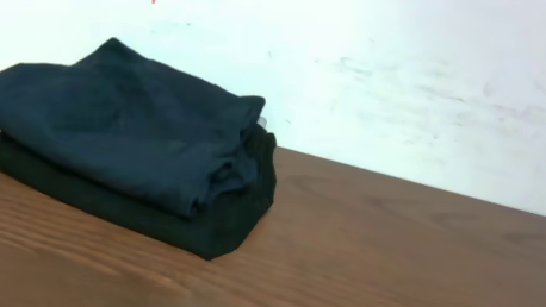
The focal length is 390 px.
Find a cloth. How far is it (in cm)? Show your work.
Location: (122, 119)
Endpoints: (5, 70), (256, 171)
Size in pixels = √((256 - 5)² + (171 - 70)²) = 271 px
Actual size ≈ 27.6 cm
Depth = focal length · actual size / size in pixels = 390 · 27.6 / 271 = 39.7 cm
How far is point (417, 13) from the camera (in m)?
0.503
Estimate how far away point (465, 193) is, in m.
0.621
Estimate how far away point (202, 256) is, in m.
0.363
